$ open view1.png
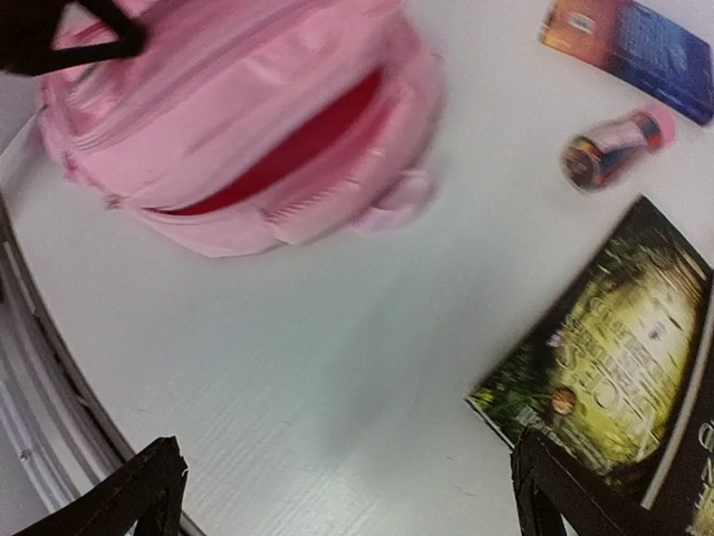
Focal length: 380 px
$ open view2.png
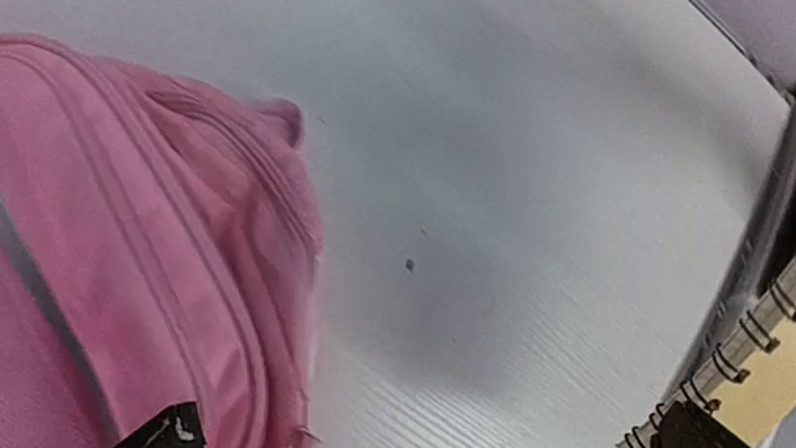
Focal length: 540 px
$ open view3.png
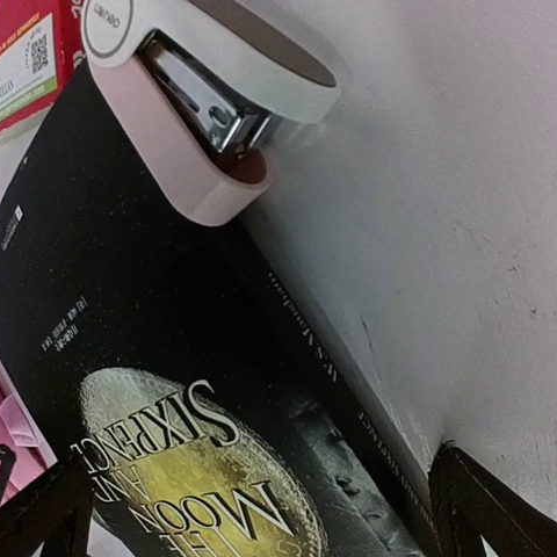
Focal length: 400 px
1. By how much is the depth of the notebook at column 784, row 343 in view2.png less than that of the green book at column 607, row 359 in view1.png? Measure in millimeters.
81 mm.
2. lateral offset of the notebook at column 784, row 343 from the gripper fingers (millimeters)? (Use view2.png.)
Right 104 mm.
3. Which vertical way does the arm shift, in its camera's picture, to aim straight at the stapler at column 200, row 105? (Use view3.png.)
Up.
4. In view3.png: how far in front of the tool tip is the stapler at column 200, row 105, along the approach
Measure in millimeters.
About 25 mm.
